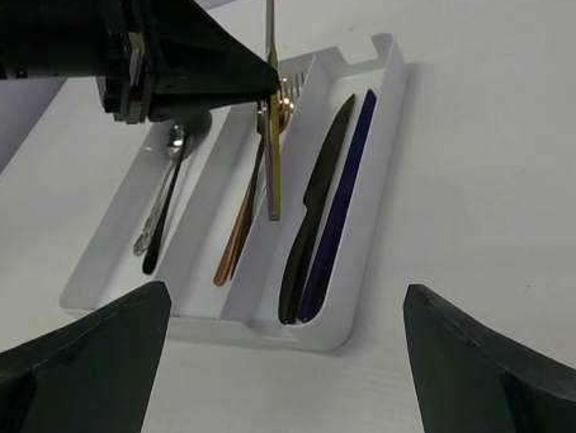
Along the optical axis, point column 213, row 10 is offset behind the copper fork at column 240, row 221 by 30.4 centimetres.
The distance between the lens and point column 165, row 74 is 27.1 centimetres.
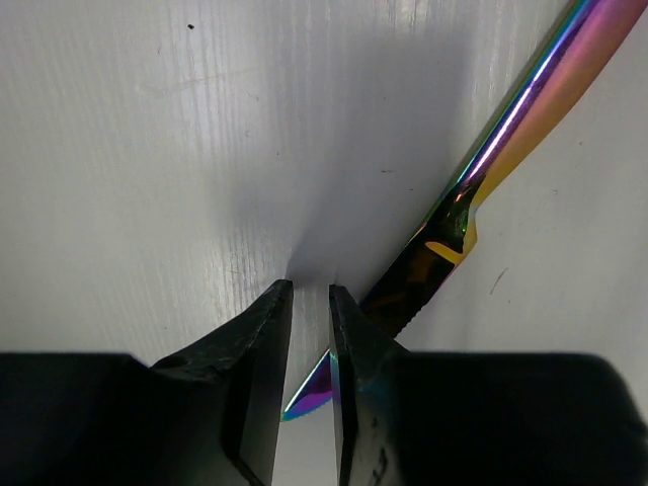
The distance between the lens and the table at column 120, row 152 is 14.3 centimetres.
